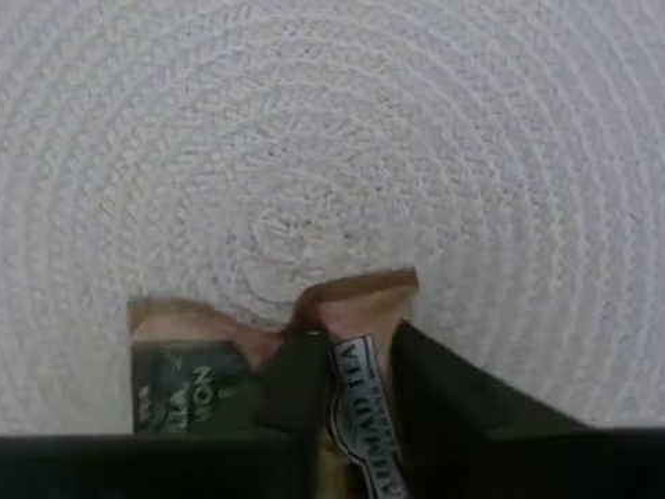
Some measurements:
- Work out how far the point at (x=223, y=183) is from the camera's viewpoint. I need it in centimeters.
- The camera is 9.1 centimeters from the point at (x=223, y=183).
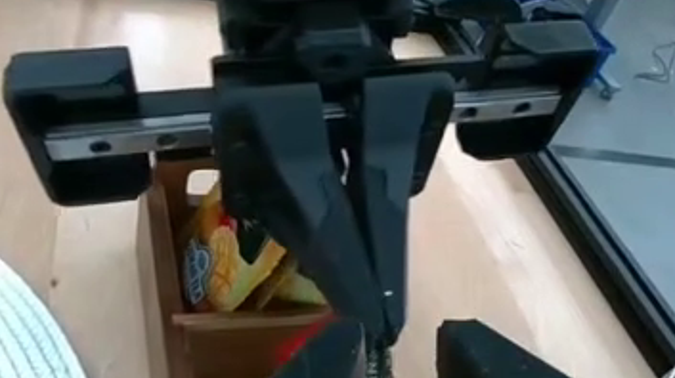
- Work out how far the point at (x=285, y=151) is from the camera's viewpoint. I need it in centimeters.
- The camera is 17.3 centimeters from the point at (x=285, y=151).
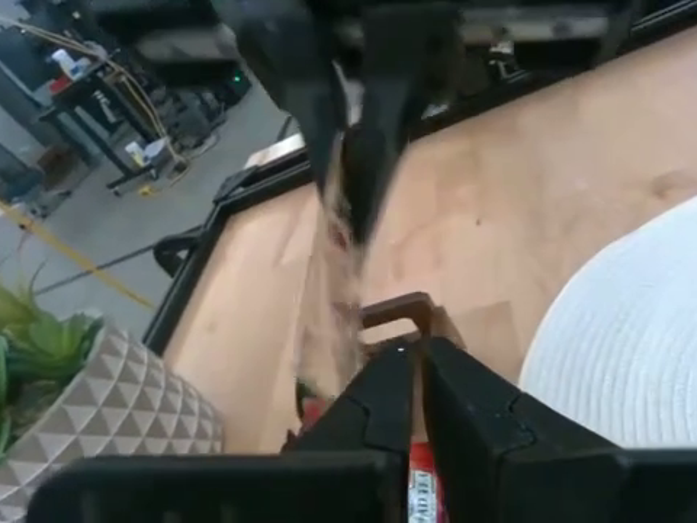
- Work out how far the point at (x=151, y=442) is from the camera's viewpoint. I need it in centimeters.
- The camera is 28.9 centimeters from the point at (x=151, y=442).
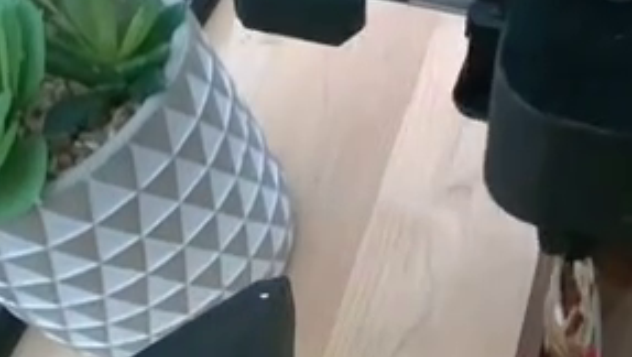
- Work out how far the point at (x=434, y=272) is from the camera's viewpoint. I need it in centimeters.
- The camera is 31.3 centimeters from the point at (x=434, y=272).
